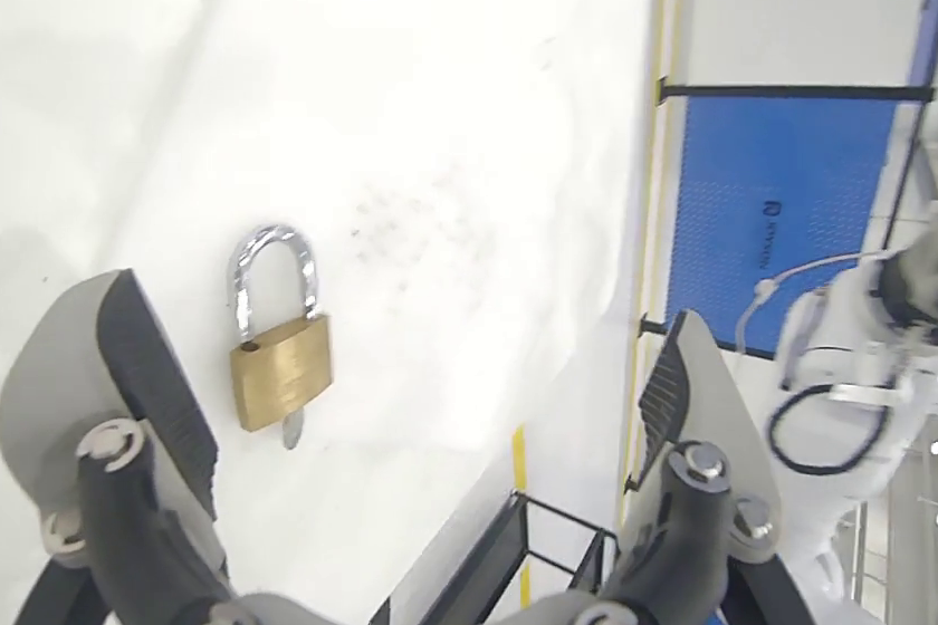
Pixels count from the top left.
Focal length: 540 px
Query: Say the depth of the small brass padlock. Roughly is fine.
Result: Roughly 8 inches from the viewpoint.
Query: 3.5 inches of clearance, enough for the small brass padlock? Yes or no?
Result: yes
